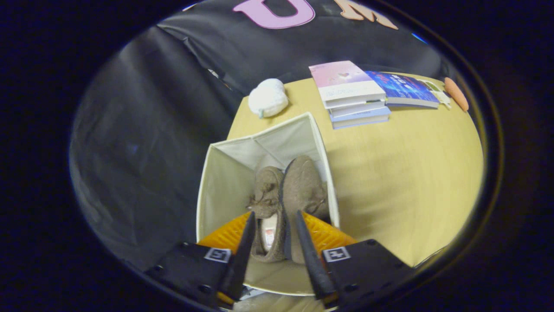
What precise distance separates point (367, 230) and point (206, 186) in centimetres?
30.8

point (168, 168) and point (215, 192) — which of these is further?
point (168, 168)

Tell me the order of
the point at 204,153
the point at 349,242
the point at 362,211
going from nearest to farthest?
the point at 349,242, the point at 362,211, the point at 204,153

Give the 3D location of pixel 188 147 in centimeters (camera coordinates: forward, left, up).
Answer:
(47.0, 36.1, 6.5)

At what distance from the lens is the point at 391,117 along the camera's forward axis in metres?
0.287

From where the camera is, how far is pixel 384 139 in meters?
0.275

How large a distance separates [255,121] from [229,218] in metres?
0.395

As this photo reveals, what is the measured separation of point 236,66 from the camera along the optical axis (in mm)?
539

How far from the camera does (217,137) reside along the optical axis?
2.026 ft

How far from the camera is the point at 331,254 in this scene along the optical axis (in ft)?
0.200

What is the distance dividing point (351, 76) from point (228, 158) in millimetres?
391

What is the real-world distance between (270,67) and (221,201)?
699 millimetres

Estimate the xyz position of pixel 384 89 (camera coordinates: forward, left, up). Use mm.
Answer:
(251, -274, 219)

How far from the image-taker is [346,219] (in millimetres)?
240

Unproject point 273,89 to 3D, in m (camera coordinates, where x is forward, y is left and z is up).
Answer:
(0.393, 0.022, 0.257)

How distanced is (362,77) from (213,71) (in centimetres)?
69.1

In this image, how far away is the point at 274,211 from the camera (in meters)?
0.256

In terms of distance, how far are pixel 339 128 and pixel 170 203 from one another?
601 millimetres

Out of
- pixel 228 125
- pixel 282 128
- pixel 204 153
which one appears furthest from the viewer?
pixel 228 125

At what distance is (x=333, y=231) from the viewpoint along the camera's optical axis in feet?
0.313

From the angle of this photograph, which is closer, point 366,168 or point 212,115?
point 366,168

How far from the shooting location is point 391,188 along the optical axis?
0.225 meters

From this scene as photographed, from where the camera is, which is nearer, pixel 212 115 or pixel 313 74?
pixel 313 74
